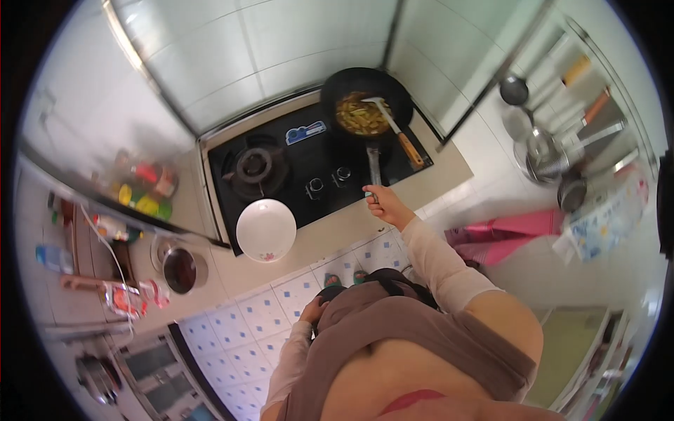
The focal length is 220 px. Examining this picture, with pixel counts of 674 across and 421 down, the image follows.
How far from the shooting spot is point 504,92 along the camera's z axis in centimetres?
41.4

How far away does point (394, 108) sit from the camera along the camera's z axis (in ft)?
4.669

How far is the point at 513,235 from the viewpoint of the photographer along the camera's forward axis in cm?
60.0

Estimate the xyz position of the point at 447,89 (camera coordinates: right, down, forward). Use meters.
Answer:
(0.389, -0.452, 0.661)

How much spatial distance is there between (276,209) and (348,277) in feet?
3.083

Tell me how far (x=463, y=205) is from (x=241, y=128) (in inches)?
38.41

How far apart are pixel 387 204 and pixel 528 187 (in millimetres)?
506

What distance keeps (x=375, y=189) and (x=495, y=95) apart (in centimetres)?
45.3

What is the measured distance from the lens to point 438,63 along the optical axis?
2.047 feet

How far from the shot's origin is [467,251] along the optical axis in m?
0.804

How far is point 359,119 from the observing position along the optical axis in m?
0.661

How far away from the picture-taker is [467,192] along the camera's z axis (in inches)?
32.39

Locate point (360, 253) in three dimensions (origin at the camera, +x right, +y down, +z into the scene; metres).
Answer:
(0.095, 0.275, 1.307)

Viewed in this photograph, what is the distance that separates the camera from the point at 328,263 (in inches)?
53.68

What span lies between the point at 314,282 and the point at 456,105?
4.156 ft

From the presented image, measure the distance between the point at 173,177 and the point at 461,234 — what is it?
4.037ft

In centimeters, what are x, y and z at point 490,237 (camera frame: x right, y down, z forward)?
(56.5, 11.3, 69.5)

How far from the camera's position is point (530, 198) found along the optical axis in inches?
21.11
